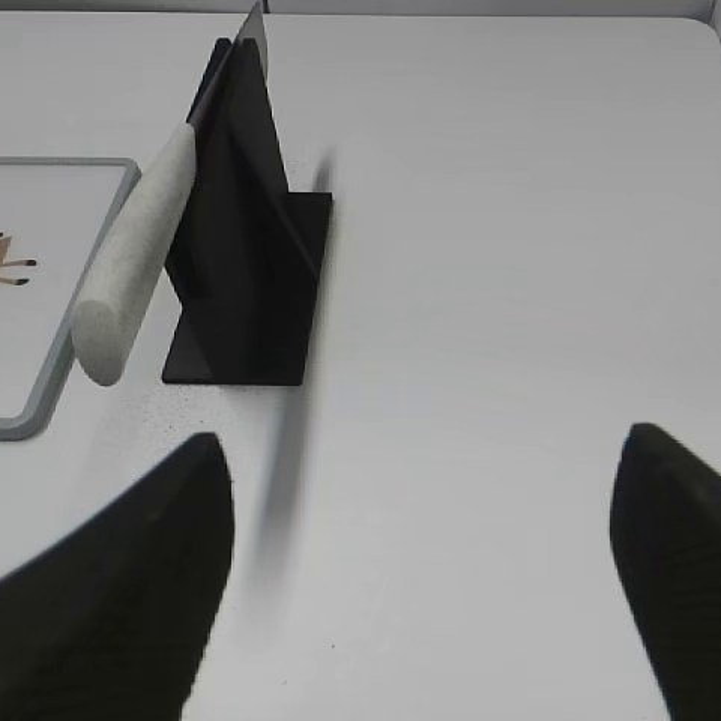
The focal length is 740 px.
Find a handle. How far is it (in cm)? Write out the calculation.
Location: (116, 293)
Edge pixels: (106, 239), (164, 262)
Size in pixels = √((164 − 106)² + (262 − 239)²) = 62 px
Physical size ≈ 2.3 cm
Depth = focal length × physical size / size in pixels = 740 × 2.3 / 62 = 27.5 cm
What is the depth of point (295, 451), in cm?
38.6
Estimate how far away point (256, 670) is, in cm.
32.1
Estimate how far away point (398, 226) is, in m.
0.487
